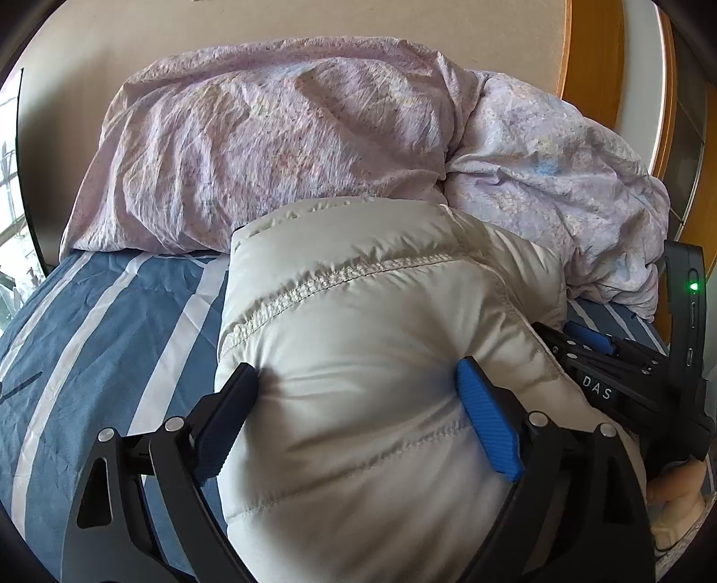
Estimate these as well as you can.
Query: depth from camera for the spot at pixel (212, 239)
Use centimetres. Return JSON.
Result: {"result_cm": 27.6}
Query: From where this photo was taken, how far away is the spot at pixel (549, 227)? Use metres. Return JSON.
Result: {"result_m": 0.286}
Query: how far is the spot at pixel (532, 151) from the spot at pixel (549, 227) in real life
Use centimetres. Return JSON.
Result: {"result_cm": 10.3}
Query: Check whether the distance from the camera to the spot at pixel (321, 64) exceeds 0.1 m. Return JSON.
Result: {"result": true}
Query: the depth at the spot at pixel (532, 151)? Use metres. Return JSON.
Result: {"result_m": 0.273}
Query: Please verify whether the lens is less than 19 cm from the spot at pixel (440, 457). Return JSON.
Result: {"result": true}
